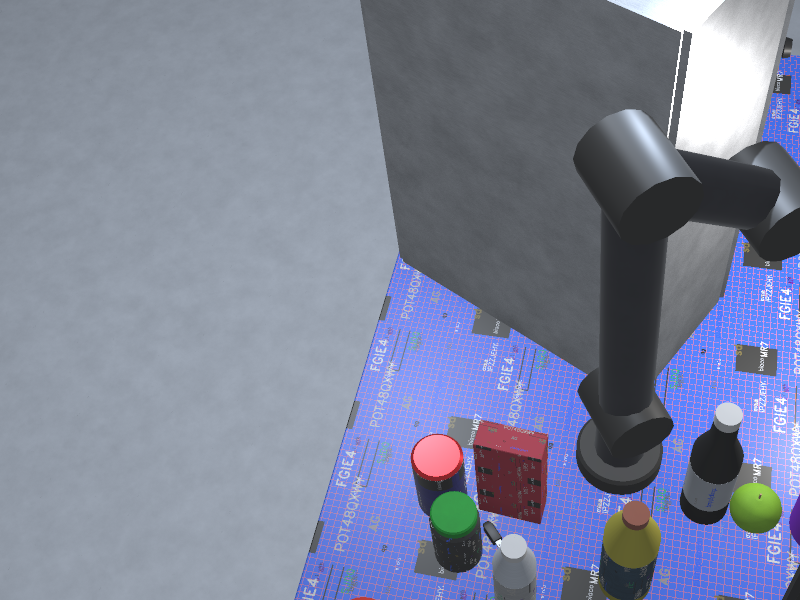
As far as I can tell, the box at 511,471 is 1.33m from the camera.
The distance between the lens and the bottle at 514,570 is 1.26m.
As the crow flies, the plug at 492,533 to the bottle at 514,570 is 0.16m.
Looking through the camera, the spot at 764,501 is about 1.35m away.
Looking through the camera, the plug at 492,533 is about 1.41m away.
